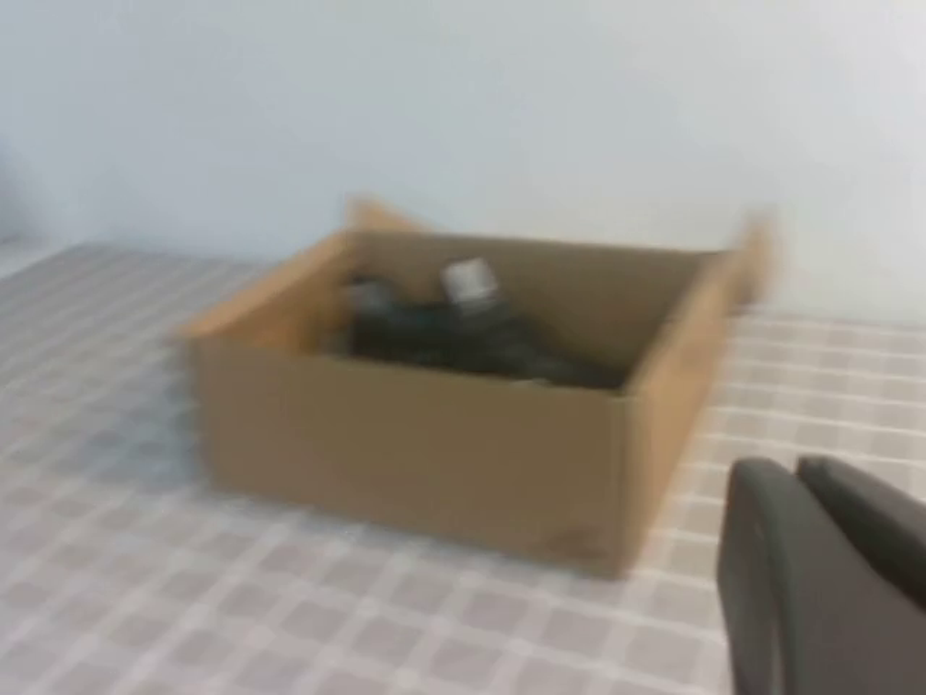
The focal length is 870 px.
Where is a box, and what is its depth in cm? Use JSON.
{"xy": [551, 474], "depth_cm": 48.6}
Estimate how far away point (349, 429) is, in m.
0.547
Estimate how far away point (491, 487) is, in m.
0.513
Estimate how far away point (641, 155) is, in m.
0.800
